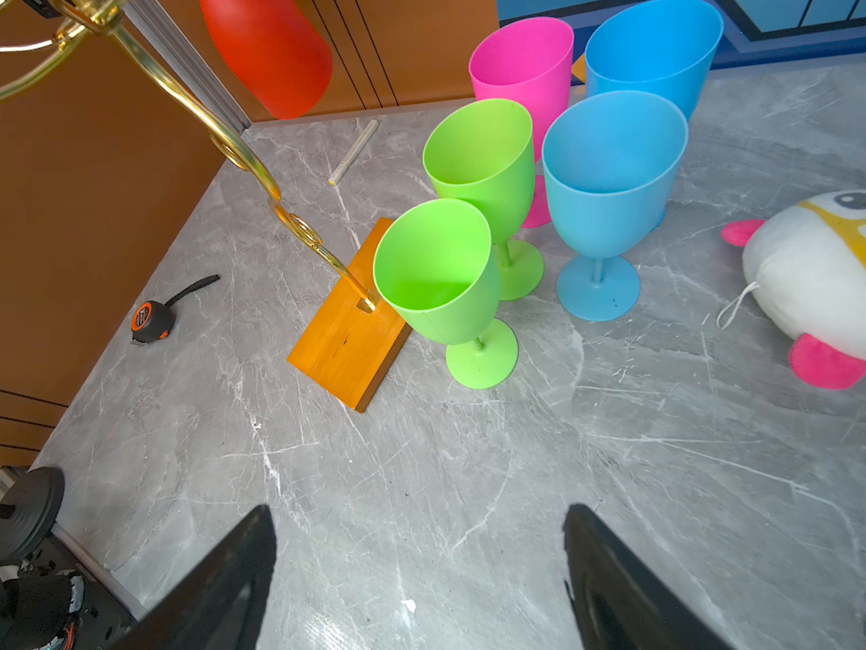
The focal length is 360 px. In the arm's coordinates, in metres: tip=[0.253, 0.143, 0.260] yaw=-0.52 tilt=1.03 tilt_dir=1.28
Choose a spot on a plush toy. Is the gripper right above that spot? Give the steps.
Plush toy: at (847, 260)
Spot straight below the gripper: (524, 532)
Error right in the picture: about 0.231 m
Error up in the picture: about 0.138 m
Picture right, in the arm's axes = (cos(yaw), sin(yaw)) = (cos(-0.52), sin(-0.52)) = (0.868, -0.497)
Picture up, in the arm's axes = (-sin(yaw), cos(yaw)) = (0.497, 0.868)
Move = error right * picture right + error up * picture up = 0.231 * (0.868, -0.497) + 0.138 * (0.497, 0.868) = (0.269, 0.005) m
Goal = tip + move = (0.253, 0.143) + (0.269, 0.005) = (0.522, 0.148) m
Length of the move = sqrt(0.269^2 + 0.005^2) = 0.269 m
Lined up (within 0.02 m)? 0.269 >= 0.02, so no
